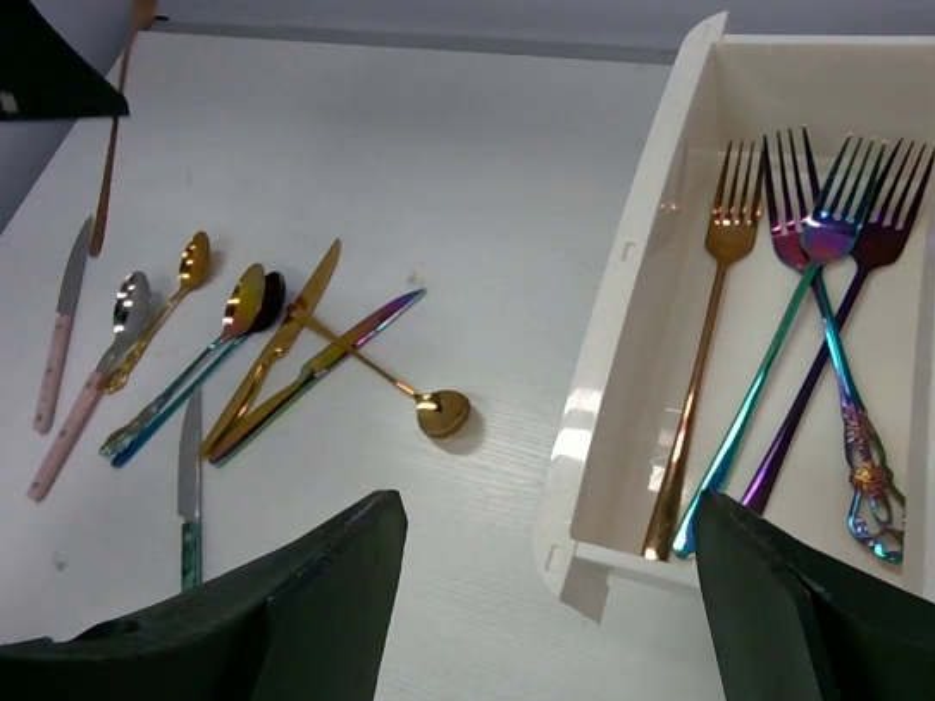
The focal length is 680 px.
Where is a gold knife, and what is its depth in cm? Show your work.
Location: (278, 348)
Edge pixels: (207, 457), (340, 247)
Span in the image = √((340 - 207)² + (457 - 247)²) = 249 px
Physical span ≈ 20.7 cm
Depth = focal length × physical span / span in the image = 680 × 20.7 / 249 = 56.5 cm
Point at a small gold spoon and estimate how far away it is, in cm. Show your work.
Location: (193, 276)
Edge pixels: (121, 389), (210, 241)
Span in the image = √((210 - 121)² + (389 - 241)²) = 173 px
Physical span ≈ 15.0 cm
Depth = focal length × physical span / span in the image = 680 × 15.0 / 173 = 59.0 cm
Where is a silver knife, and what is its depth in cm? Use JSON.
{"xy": [74, 271], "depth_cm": 64.7}
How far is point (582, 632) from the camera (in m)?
0.428
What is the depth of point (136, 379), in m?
0.582
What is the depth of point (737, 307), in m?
0.317
